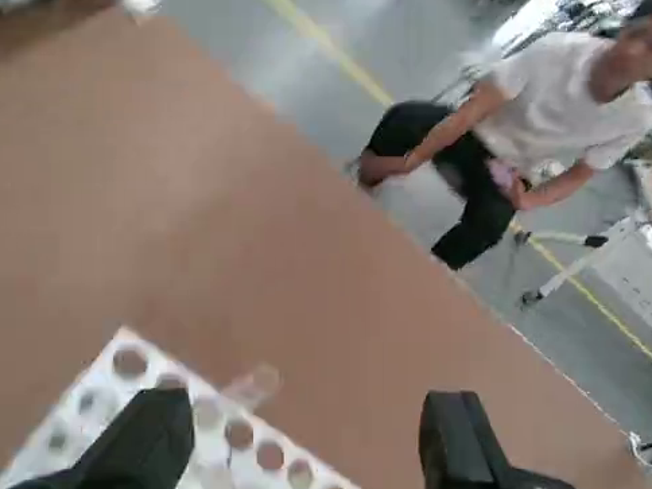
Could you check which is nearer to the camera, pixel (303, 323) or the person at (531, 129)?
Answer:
Pixel (303, 323), by the look of it.
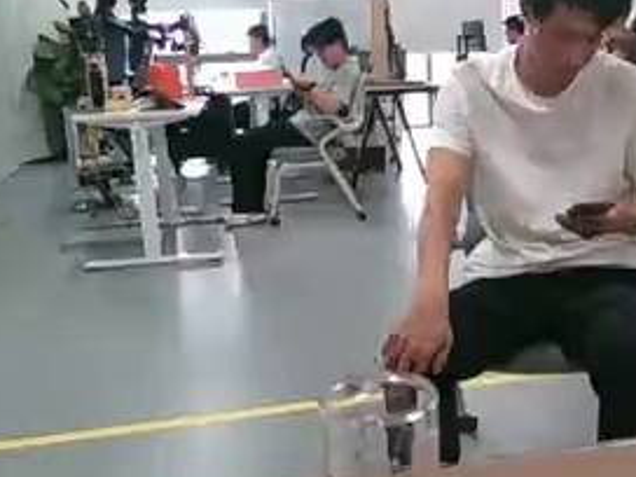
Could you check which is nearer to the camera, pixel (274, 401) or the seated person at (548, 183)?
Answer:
The seated person at (548, 183), by the look of it.
